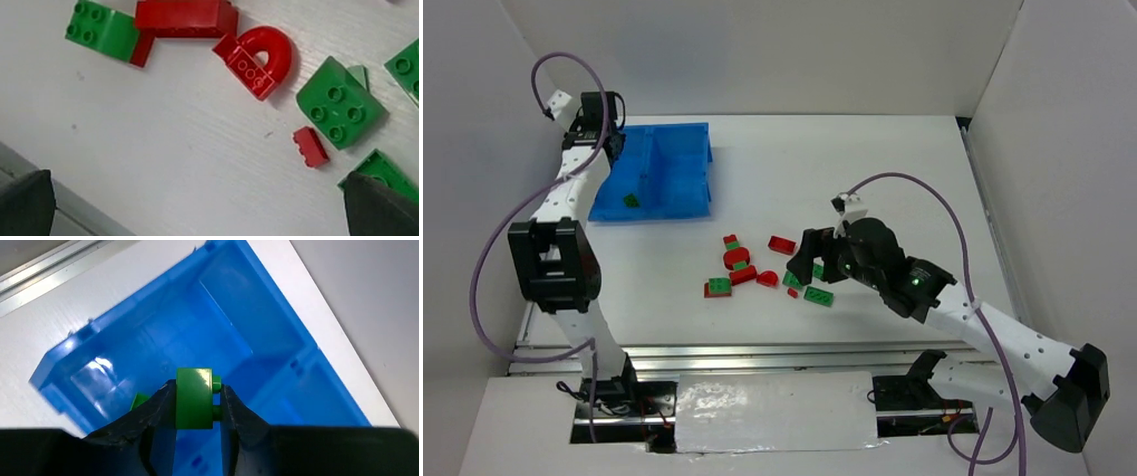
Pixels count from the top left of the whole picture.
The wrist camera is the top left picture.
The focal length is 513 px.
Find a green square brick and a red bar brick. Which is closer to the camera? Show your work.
Green square brick: at (341, 102), depth ≈ 29.2 cm
Red bar brick: at (186, 16), depth ≈ 33.2 cm
Depths: 29.2 < 33.2
Answer: green square brick
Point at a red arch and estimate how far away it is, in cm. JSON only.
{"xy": [258, 60], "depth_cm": 33.9}
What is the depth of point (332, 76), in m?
0.29
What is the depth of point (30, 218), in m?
0.13
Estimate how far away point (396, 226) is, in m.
0.11
